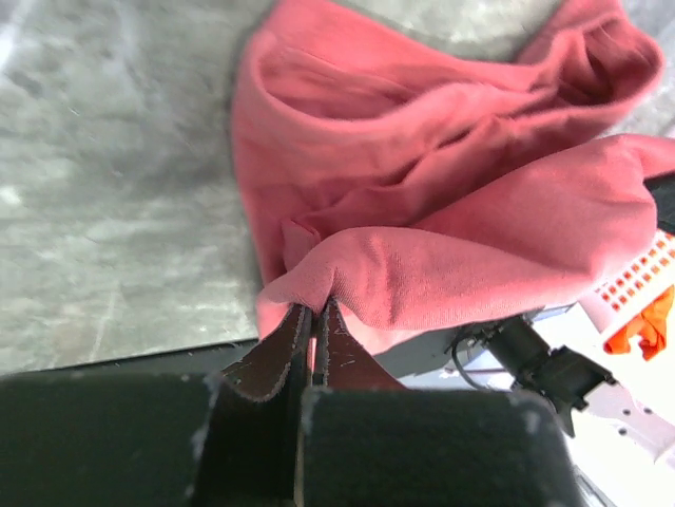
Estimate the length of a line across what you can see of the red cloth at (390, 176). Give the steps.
Physical size ≈ 19.7 cm
Edge pixels: (236, 176), (653, 176)
Size in pixels = 653 − 236 = 417 px
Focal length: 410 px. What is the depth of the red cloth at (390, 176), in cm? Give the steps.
Depth = focal length × physical size ÷ size in pixels = 410 × 19.7 ÷ 417 = 19.4 cm
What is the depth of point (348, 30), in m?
0.16
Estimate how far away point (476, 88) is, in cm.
18.9
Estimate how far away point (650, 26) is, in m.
0.27
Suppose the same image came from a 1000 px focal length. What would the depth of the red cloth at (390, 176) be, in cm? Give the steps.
Depth = focal length × physical size ÷ size in pixels = 1000 × 19.7 ÷ 417 = 47.2 cm
